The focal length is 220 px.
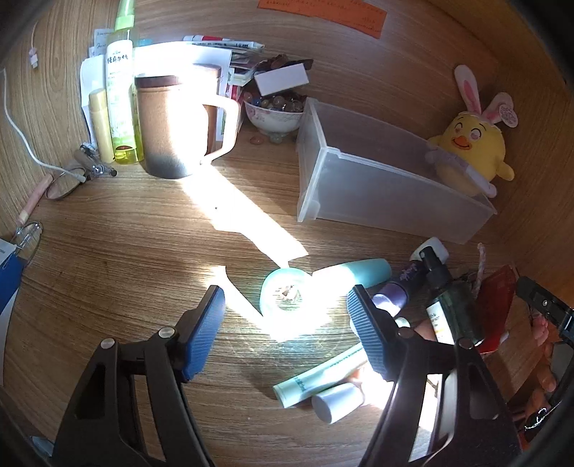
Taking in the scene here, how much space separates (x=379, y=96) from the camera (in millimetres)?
333

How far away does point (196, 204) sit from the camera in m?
0.20

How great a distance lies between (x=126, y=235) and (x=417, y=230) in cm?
29.8

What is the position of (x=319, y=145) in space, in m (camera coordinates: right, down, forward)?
(0.024, -0.065, 0.155)

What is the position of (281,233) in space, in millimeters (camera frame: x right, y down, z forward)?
(-5, 1, 194)

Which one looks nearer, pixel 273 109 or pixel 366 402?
pixel 366 402

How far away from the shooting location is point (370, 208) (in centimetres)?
19.9

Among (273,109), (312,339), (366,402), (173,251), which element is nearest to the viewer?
(366,402)

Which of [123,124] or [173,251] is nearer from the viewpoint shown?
[173,251]

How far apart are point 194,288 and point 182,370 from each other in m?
0.09

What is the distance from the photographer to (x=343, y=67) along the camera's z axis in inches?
11.63

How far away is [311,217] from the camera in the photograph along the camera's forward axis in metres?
0.21

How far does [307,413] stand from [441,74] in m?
0.55

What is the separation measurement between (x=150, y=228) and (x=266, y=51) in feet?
1.06

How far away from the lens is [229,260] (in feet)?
0.54

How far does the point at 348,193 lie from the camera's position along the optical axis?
0.18 m

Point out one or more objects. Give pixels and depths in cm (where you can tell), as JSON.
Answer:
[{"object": "yellow-green spray bottle", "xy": [122, 97], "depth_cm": 15.5}, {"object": "dark pump bottle", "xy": [452, 305], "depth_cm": 12.3}, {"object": "clear plastic bin", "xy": [377, 180]}, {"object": "teal tube", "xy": [355, 273], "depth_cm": 16.3}, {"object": "lidded mug", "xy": [172, 126], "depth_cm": 16.4}, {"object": "sunlit wood-grain desk", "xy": [126, 259], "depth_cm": 14.2}]

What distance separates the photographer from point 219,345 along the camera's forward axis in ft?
0.40
